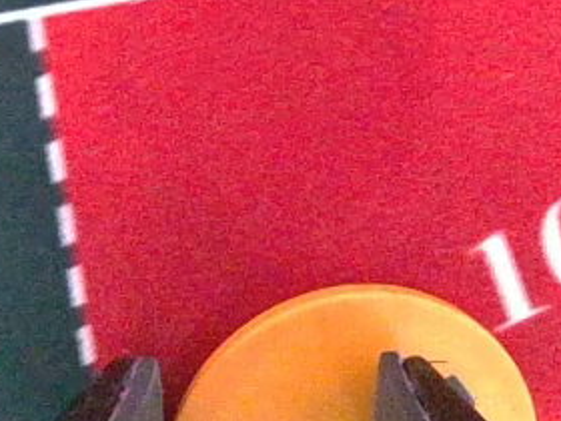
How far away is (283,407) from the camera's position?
0.099 m

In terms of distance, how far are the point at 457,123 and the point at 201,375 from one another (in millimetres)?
44

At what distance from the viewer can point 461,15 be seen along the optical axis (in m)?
0.093

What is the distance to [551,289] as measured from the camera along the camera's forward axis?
10.6 cm

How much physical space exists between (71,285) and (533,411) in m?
0.061

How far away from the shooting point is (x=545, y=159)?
101 mm

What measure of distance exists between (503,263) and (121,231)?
0.161 ft

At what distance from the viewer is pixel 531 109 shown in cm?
9.8

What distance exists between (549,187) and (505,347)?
0.022 meters

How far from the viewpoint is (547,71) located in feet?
0.319

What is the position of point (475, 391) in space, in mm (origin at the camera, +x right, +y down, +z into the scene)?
(25, 23, 102)

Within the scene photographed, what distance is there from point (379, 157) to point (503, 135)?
0.016m

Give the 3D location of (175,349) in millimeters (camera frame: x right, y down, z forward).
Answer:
(-13, 17, 98)

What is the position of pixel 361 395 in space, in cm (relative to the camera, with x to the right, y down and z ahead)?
(1.0, 2.3, 10.0)

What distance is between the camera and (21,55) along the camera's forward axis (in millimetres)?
85

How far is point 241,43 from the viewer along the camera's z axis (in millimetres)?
89

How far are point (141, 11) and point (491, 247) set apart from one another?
5.3 centimetres

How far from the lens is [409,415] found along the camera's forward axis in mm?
81
